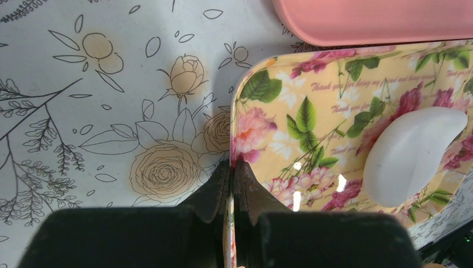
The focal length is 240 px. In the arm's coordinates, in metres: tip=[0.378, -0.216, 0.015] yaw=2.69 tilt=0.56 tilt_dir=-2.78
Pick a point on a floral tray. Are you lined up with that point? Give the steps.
Floral tray: at (319, 100)
Where the gripper would land: (232, 165)
Error right in the image ≈ 0.059 m
Error up in the image ≈ 0.035 m
Image right, in the arm's axes = (cos(yaw), sin(yaw)) = (cos(2.69), sin(2.69)) = (-0.900, 0.436)
Image up, in the arm's axes = (-sin(yaw), cos(yaw)) = (-0.436, -0.900)
Move = error right × image right + error up × image up = 0.059 × (-0.900, 0.436) + 0.035 × (-0.436, -0.900) = (-0.068, -0.006) m
New position = tip + move = (0.378, -0.216) + (-0.068, -0.006) = (0.310, -0.222) m
Distance to move = √((-0.068)² + (-0.006)²) = 0.068 m
Lined up (within 0.02 m)? 0.068 ≥ 0.02, so no
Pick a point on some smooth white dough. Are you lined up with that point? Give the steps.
Smooth white dough: at (409, 147)
Where the gripper would land: (232, 165)
Error right in the image ≈ 0.139 m
Error up in the image ≈ -0.006 m, ignoring height (the point only appears above the landing spot because of the viewpoint)
Image right, in the arm's axes = (cos(yaw), sin(yaw)) = (cos(2.69), sin(2.69)) = (-0.900, 0.436)
Image up, in the arm's axes = (-sin(yaw), cos(yaw)) = (-0.436, -0.900)
Move = error right × image right + error up × image up = 0.139 × (-0.900, 0.436) + (-0.006) × (-0.436, -0.900) = (-0.122, 0.066) m
New position = tip + move = (0.378, -0.216) + (-0.122, 0.066) = (0.256, -0.150) m
Distance to move = √((-0.122)² + 0.066²) = 0.139 m
Lined up (within 0.02 m)? 0.139 ≥ 0.02, so no
